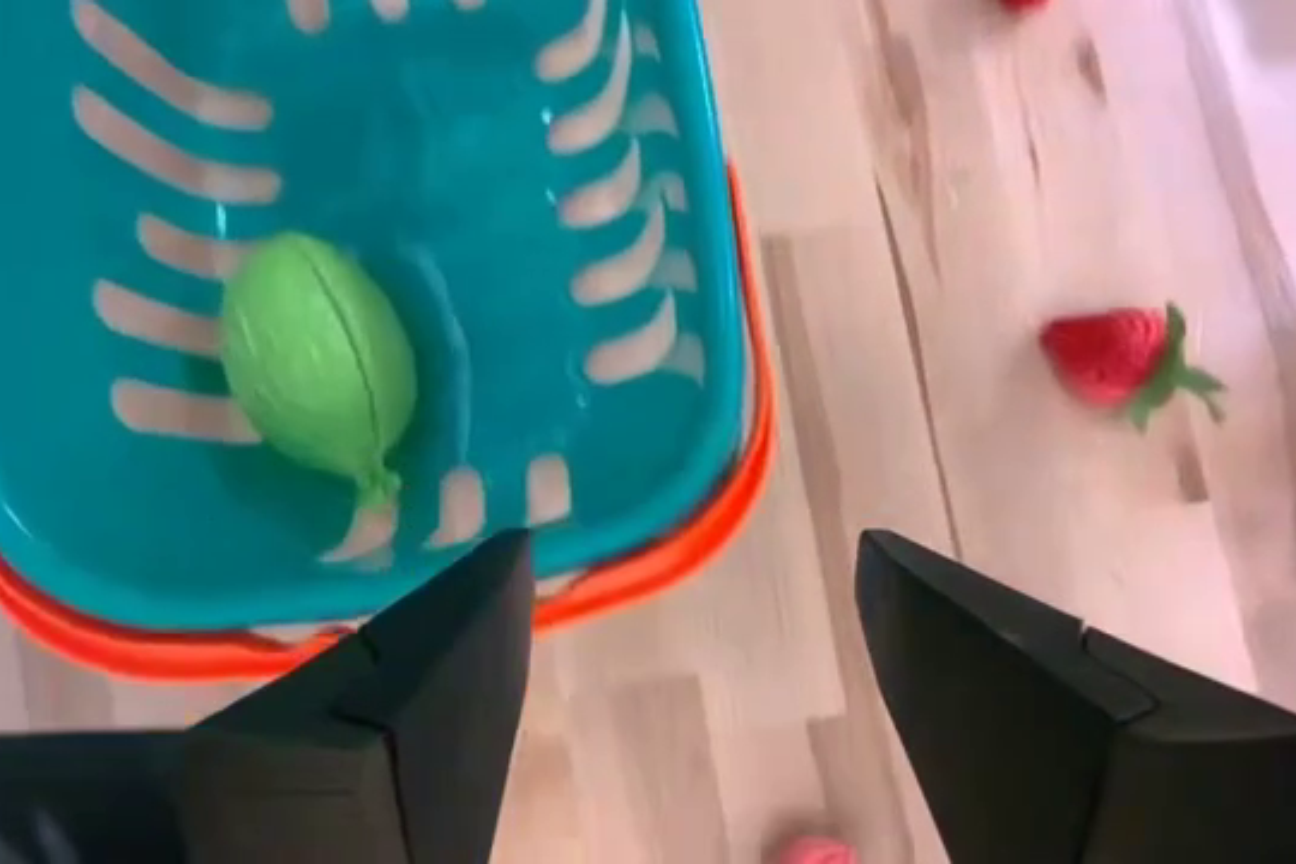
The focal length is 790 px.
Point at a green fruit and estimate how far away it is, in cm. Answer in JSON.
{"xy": [320, 356], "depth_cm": 20.4}
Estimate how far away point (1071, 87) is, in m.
0.271
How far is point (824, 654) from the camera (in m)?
0.246
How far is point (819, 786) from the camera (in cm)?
24.2
